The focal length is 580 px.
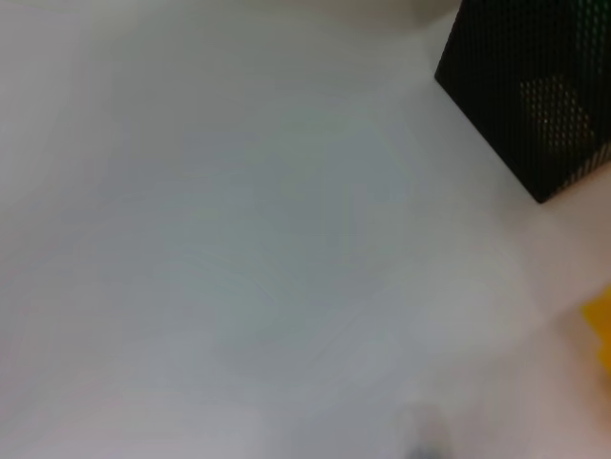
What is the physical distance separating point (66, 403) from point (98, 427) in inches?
0.58

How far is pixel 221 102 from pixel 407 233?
0.096 metres

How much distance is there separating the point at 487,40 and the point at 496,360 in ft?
0.376

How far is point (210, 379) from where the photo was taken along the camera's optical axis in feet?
0.684

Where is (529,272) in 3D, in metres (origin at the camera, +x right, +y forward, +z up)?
(0.083, 0.224, -0.016)

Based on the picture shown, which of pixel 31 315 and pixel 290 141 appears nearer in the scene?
pixel 31 315

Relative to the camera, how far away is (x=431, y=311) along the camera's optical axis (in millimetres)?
218

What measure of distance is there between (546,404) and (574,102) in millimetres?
105

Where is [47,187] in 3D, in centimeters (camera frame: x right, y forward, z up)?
(-10.5, 23.1, 1.7)

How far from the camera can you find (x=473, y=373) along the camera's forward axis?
0.211 meters

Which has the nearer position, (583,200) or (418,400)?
(418,400)

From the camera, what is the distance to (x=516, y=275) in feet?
0.732

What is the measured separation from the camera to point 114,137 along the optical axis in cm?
23.9

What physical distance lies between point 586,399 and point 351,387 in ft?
0.275

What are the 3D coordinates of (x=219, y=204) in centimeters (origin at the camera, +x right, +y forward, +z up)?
(-3.7, 23.0, 1.1)

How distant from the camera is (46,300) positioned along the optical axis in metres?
0.217

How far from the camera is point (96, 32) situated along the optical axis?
0.837 ft

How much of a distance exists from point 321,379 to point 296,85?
0.403ft

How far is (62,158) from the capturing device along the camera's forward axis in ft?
0.773

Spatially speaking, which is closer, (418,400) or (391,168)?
(418,400)

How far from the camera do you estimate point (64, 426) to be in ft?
0.665
